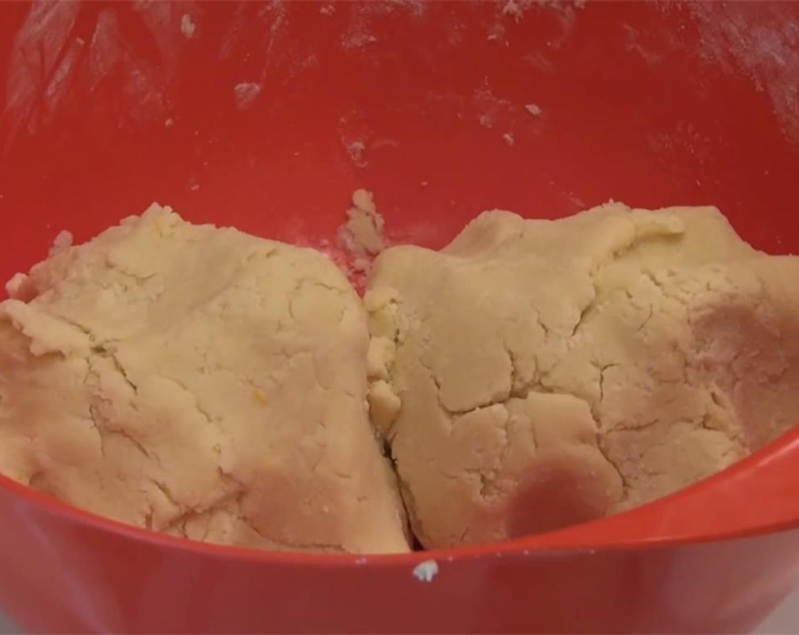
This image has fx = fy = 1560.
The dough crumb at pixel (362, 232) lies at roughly 0.482 meters from the camera.
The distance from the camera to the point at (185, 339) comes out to 0.387 meters.
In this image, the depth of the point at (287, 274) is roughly 0.397 meters.
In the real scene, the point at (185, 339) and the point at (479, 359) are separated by 0.074 meters, point to point.
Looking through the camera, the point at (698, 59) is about 0.448 meters away.
